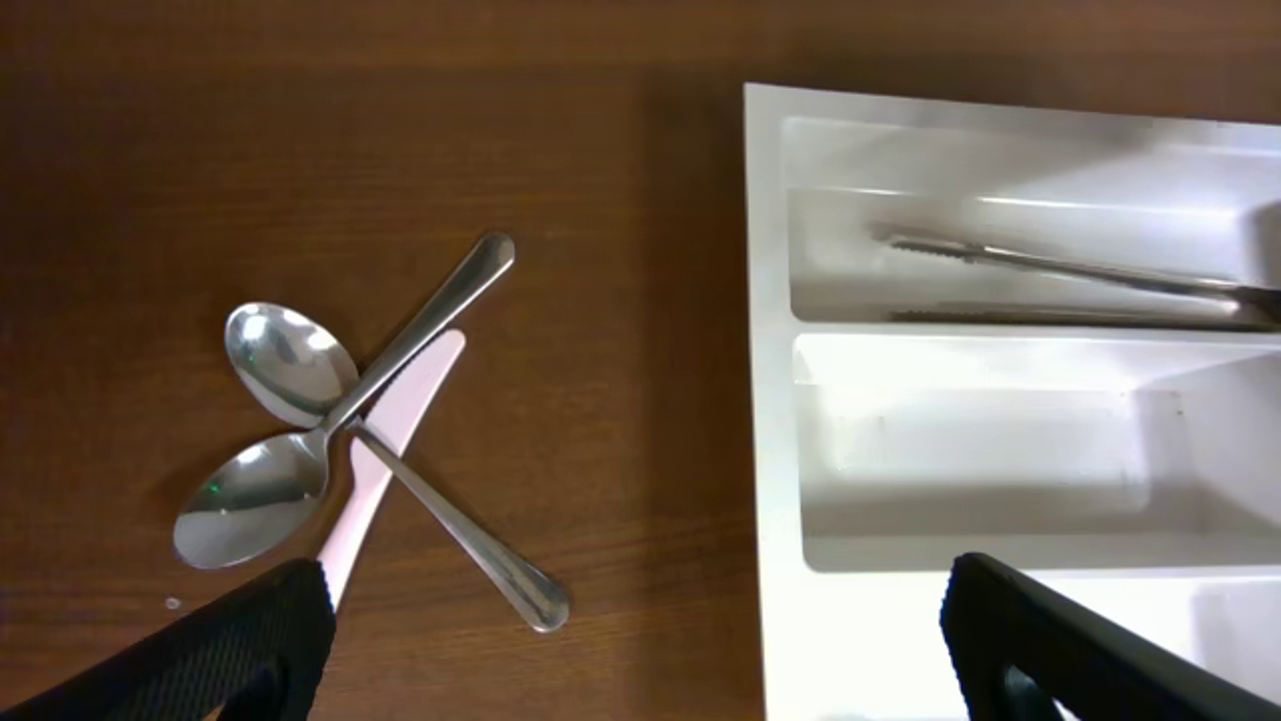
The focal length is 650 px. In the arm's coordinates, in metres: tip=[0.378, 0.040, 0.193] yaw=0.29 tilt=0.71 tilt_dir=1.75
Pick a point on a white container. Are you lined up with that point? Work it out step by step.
White container: pixel (775, 403)
Going straight down, the gripper lands at: (597, 548)
Gap right in the picture ≈ 0.069 m
Gap up in the picture ≈ 0.058 m
Picture right, in the arm's axes = (cos(yaw), sin(yaw)) = (cos(0.29), sin(0.29)) = (0.958, 0.286)
Picture up, in the arm's axes = (-sin(yaw), cos(yaw)) = (-0.286, 0.958)
Move = gap right × picture right + gap up × picture up = 0.069 × (0.958, 0.286) + 0.058 × (-0.286, 0.958) = (0.050, 0.075) m
New position = tip + move = (0.378, 0.040) + (0.050, 0.075) = (0.428, 0.115) m
Distance to move = √(0.050² + 0.075²) = 0.090 m
Lined up (within 0.02 m)? 0.090 ≥ 0.02, so no
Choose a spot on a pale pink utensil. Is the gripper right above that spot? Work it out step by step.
Pale pink utensil: pixel (403, 409)
Going straight down, the gripper lands at: (597, 548)
Gap right in the picture ≈ -0.089 m
Gap up in the picture ≈ 0.060 m
Picture right, in the arm's axes = (cos(yaw), sin(yaw)) = (cos(0.29), sin(0.29)) = (0.958, 0.286)
Picture up, in the arm's axes = (-sin(yaw), cos(yaw)) = (-0.286, 0.958)
Move = gap right × picture right + gap up × picture up = -0.089 × (0.958, 0.286) + 0.060 × (-0.286, 0.958) = (-0.102, 0.032) m
New position = tip + move = (0.378, 0.040) + (-0.102, 0.032) = (0.276, 0.072) m
Distance to move = √((-0.102)² + 0.032²) = 0.107 m
Lined up (within 0.02 m)? 0.107 ≥ 0.02, so no
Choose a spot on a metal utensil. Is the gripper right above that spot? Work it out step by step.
Metal utensil: pixel (1081, 265)
Going straight down, the gripper lands at: (597, 548)
Gap right in the picture ≈ 0.258 m
Gap up in the picture ≈ 0.146 m
Picture right, in the arm's axes = (cos(yaw), sin(yaw)) = (cos(0.29), sin(0.29)) = (0.958, 0.286)
Picture up, in the arm's axes = (-sin(yaw), cos(yaw)) = (-0.286, 0.958)
Move = gap right × picture right + gap up × picture up = 0.258 × (0.958, 0.286) + 0.146 × (-0.286, 0.958) = (0.205, 0.214) m
New position = tip + move = (0.378, 0.040) + (0.205, 0.214) = (0.583, 0.254) m
Distance to move = √(0.205² + 0.214²) = 0.296 m
Lined up (within 0.02 m)? 0.296 ≥ 0.02, so no
